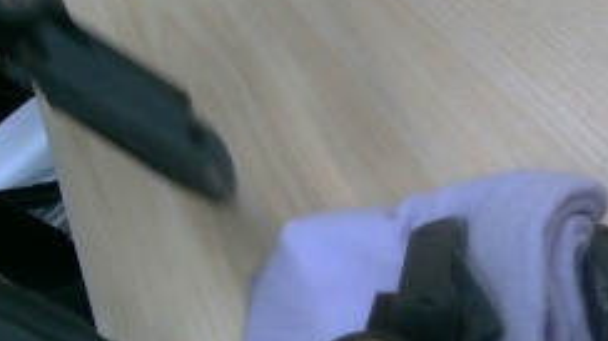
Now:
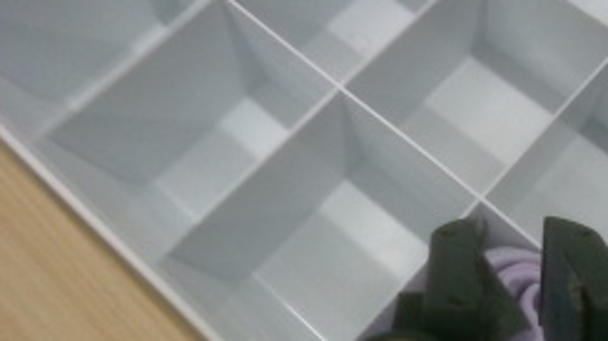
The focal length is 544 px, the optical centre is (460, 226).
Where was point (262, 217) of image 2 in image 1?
out of view
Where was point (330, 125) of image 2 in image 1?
out of view
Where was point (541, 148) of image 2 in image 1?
out of view
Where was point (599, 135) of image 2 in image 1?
out of view
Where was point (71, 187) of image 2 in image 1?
out of view
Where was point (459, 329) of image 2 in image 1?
on the gripper
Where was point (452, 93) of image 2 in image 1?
out of view
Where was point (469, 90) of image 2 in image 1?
out of view
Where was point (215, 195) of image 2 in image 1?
out of view
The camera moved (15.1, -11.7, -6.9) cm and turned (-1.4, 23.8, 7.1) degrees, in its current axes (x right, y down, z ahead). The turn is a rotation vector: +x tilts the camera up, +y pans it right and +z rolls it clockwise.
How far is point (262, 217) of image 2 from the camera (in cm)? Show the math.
Same point in image 1: out of view, so can't triangulate
Estimated depth ≈ 19.5 cm
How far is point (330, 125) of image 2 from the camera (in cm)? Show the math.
Same point in image 1: out of view, so can't triangulate
Estimated depth ≈ 19.2 cm
